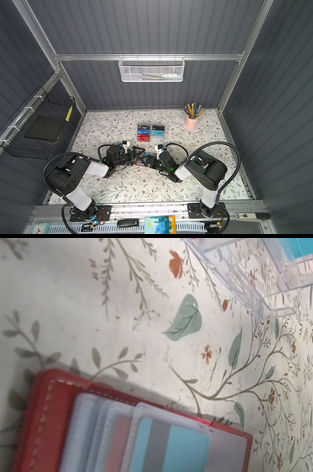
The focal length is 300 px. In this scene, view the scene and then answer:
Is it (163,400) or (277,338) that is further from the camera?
(277,338)

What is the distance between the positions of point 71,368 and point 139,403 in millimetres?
28

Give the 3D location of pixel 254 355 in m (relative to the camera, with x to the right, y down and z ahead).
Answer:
(0.080, -0.001, 0.237)

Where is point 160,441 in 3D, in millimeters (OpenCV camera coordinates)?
(2, 32, 121)

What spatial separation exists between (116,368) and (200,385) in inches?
2.39

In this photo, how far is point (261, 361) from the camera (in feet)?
0.813

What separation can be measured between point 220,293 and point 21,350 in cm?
12.4

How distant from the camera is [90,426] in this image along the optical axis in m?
0.106

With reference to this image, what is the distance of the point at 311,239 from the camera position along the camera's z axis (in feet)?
0.662

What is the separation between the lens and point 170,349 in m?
0.153

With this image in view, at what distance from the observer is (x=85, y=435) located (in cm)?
10.5

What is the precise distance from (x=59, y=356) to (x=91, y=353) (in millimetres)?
12

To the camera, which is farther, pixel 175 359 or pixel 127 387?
pixel 175 359

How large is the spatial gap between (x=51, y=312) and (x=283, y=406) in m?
0.259

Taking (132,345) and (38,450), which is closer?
(38,450)

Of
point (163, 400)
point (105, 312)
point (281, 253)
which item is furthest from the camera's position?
point (281, 253)

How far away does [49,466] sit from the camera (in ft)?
0.325

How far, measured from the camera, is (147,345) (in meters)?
0.141

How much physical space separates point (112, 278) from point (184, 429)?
63mm

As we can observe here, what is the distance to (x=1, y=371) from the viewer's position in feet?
0.322

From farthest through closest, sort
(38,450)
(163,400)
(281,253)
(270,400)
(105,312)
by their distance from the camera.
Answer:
(270,400)
(281,253)
(163,400)
(105,312)
(38,450)

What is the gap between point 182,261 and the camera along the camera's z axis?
0.162m

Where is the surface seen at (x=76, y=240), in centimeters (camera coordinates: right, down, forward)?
(-2.4, -3.5, 11.7)
